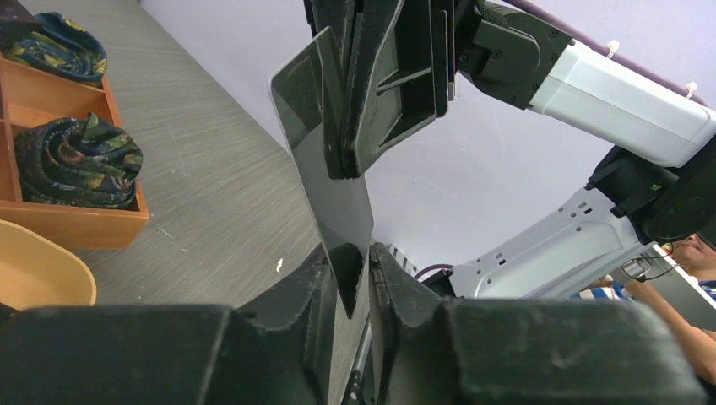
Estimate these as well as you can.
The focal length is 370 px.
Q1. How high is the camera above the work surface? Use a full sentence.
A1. The camera is 11.8 in above the work surface.

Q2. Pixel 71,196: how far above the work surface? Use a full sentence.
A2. Pixel 71,196 is 2.0 in above the work surface.

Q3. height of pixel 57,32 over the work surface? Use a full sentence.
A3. Relative to the work surface, the height of pixel 57,32 is 2.7 in.

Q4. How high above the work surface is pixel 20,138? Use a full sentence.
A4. Measured up from the work surface, pixel 20,138 is at 2.1 in.

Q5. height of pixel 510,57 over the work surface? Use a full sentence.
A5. Pixel 510,57 is 13.5 in above the work surface.

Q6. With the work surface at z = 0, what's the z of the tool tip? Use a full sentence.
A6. The tool tip's height over the work surface is 9.1 in.

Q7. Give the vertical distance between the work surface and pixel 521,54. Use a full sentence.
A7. Pixel 521,54 is 13.7 in above the work surface.

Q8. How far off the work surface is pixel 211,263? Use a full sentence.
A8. Pixel 211,263 is 0.0 in above the work surface.

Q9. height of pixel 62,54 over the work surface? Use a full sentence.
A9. Measured up from the work surface, pixel 62,54 is at 2.2 in.

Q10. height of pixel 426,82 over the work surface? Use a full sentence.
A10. Pixel 426,82 is 11.6 in above the work surface.

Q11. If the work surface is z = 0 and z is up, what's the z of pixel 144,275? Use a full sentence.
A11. Measured up from the work surface, pixel 144,275 is at 0.0 in.

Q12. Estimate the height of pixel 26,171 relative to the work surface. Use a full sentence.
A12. Measured up from the work surface, pixel 26,171 is at 2.0 in.

